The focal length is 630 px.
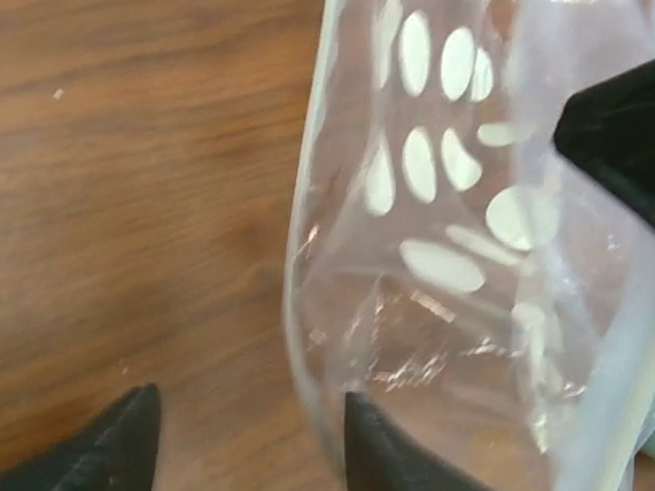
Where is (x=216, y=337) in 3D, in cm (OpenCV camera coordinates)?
(-4.3, 3.6, 24.1)

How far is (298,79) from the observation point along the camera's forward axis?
0.897ft

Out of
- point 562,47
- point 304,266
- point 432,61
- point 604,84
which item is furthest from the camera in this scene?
point 562,47

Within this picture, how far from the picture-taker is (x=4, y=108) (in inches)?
8.23

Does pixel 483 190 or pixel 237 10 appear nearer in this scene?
pixel 237 10

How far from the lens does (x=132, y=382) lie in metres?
0.221

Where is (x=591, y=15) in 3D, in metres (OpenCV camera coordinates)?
(0.152, -0.132, 0.385)

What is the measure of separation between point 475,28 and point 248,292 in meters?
0.178

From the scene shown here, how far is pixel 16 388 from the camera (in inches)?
7.88

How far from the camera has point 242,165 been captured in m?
0.254

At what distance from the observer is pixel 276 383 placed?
0.827ft

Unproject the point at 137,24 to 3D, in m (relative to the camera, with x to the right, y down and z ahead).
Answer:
(-0.071, -0.082, 0.238)

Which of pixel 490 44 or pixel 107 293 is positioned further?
pixel 490 44

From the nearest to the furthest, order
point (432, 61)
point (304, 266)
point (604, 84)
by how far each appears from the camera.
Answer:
point (604, 84)
point (304, 266)
point (432, 61)

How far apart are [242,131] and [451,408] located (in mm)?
150

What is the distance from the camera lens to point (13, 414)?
0.198 metres

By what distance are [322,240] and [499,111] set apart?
0.127 meters

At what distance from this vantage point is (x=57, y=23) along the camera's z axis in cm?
22.2

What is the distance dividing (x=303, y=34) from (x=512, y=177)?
0.421 feet

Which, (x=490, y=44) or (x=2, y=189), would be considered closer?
(x=2, y=189)

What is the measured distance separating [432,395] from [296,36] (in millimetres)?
165

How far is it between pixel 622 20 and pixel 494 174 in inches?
6.30

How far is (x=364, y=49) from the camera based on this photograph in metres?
0.288
